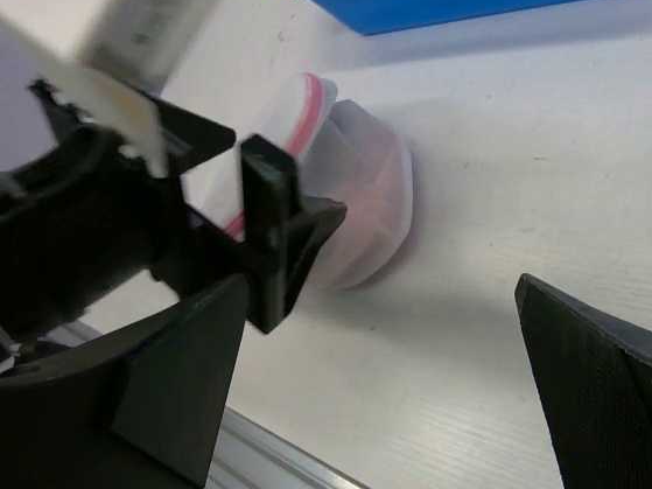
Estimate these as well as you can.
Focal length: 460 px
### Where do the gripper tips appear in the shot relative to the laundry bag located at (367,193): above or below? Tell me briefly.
The gripper tips appear below the laundry bag located at (367,193) in the shot.

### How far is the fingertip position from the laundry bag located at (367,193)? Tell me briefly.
My estimate: 200 mm.

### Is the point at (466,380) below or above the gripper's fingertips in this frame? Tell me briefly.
In the frame, the point at (466,380) is below the gripper's fingertips.

